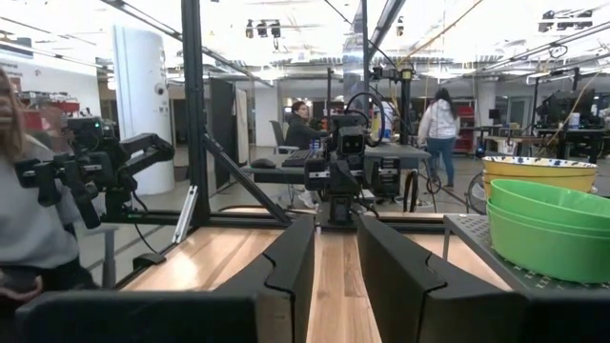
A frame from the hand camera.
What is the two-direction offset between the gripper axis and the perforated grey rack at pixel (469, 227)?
right 7.8 inches / down 5.8 inches
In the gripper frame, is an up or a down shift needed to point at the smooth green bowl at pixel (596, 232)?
down
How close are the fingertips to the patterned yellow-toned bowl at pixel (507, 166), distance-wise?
13.6 inches
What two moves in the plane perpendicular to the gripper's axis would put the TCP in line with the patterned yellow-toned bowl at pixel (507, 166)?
right 9.0 inches / down 2.5 inches
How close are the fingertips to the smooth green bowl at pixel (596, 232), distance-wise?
9.8 inches
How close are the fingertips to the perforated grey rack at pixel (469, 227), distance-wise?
14.0 inches
